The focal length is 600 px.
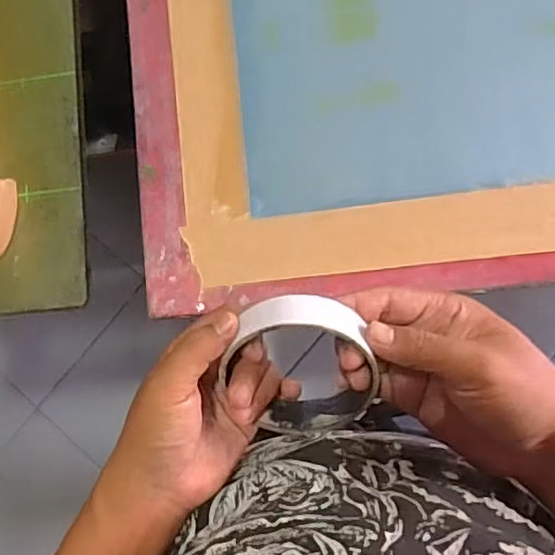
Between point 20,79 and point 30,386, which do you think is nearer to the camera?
point 20,79

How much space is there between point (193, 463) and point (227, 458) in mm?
28

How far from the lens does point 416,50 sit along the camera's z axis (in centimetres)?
46.8

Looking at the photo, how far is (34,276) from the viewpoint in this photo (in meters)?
0.47

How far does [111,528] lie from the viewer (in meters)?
0.31

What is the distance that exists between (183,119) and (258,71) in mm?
66

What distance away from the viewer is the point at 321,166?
463 mm

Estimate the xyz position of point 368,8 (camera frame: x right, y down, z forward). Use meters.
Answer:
(0.063, -0.194, 0.472)

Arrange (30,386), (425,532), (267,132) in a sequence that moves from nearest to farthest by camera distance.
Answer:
(425,532)
(267,132)
(30,386)

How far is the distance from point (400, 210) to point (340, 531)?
0.26 metres

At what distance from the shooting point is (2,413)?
137.1cm

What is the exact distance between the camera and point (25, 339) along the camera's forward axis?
1.35m

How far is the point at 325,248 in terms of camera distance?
45.7cm

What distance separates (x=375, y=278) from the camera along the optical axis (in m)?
0.46

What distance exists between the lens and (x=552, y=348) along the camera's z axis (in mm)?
1357

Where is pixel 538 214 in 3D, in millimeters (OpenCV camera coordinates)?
(178, -41, 455)

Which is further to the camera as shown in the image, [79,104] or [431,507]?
[79,104]

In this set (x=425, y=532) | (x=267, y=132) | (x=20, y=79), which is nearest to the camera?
(x=425, y=532)

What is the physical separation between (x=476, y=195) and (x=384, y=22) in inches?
5.63

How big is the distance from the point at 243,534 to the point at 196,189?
261 millimetres

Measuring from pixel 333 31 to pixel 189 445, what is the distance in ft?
1.07

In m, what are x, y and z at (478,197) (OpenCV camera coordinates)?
(0.140, -0.055, 0.460)

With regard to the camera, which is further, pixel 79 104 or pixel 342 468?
pixel 79 104
